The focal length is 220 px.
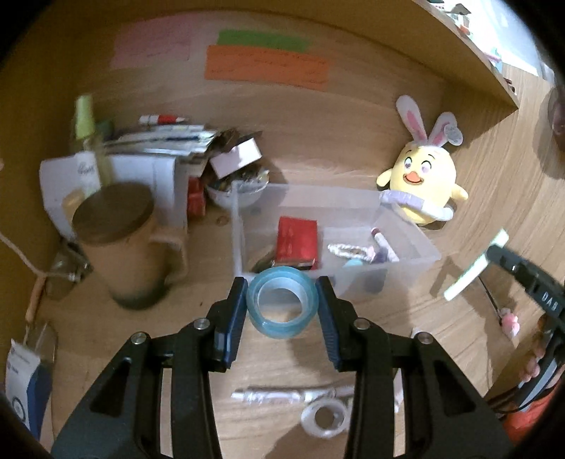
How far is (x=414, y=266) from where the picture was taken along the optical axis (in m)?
0.22

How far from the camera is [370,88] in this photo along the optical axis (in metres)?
0.34

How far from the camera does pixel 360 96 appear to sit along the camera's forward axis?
1.136 feet

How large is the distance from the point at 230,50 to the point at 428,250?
1.390ft

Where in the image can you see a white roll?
(325, 417)

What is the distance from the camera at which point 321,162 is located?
0.42m

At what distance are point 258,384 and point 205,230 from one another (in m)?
0.23

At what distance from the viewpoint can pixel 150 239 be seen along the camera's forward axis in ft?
0.54

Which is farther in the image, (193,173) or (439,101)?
(439,101)

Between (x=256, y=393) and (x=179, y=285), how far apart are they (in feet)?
0.49

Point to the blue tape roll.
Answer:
(281, 301)

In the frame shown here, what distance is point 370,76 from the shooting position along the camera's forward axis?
12.59 inches

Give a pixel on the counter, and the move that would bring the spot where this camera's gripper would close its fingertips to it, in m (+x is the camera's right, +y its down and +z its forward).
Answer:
(176,309), offset (-0.117, 0.055, 0.078)

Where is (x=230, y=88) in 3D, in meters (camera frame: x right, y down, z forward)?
(-0.084, -0.230, 0.296)

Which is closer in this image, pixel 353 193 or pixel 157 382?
pixel 157 382

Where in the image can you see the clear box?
(406,244)

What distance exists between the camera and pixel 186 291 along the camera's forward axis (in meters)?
0.23

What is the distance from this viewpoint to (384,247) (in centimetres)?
31.8

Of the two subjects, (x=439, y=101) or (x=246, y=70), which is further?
(x=439, y=101)

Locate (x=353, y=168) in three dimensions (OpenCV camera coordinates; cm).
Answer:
(15.8, -13.1, 45.1)

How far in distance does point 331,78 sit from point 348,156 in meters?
0.17
